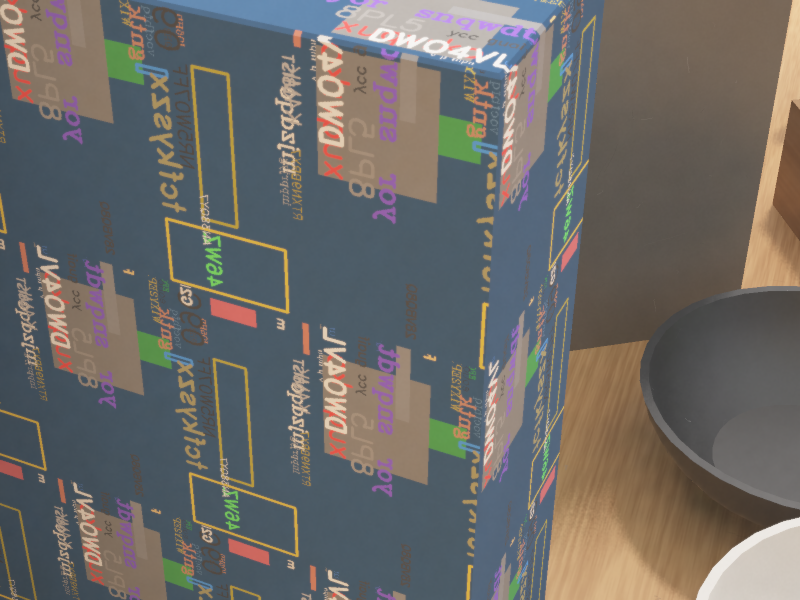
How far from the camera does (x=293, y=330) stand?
1.041 ft

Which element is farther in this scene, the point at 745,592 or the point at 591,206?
the point at 591,206

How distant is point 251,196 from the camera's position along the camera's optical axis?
302 millimetres

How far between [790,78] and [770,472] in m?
0.30

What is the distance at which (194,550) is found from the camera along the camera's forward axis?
14.68 inches

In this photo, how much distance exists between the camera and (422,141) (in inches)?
10.90

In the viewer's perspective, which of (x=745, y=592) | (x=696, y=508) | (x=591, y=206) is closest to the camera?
(x=745, y=592)

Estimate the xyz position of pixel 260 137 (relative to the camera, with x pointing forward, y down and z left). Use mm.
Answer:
(293, -32, 27)

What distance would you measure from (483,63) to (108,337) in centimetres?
12.3

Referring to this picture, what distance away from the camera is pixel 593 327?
0.56 m

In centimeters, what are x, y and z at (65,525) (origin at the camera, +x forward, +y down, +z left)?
(39.0, 5.9, 8.7)

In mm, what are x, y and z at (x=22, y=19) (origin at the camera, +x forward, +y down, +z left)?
(302, -57, 76)

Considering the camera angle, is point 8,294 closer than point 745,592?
Yes

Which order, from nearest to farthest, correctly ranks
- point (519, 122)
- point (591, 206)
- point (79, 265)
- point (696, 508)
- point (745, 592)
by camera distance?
1. point (519, 122)
2. point (79, 265)
3. point (745, 592)
4. point (696, 508)
5. point (591, 206)

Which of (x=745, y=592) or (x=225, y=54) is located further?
(x=745, y=592)

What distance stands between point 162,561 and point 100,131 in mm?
124

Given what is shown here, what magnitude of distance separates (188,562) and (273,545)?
0.03 metres

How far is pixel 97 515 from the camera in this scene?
382mm

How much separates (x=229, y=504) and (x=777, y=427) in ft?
0.77

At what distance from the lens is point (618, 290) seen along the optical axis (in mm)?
547

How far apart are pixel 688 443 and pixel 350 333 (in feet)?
0.73

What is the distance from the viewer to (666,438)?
0.47 metres

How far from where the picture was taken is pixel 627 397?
1.761 ft
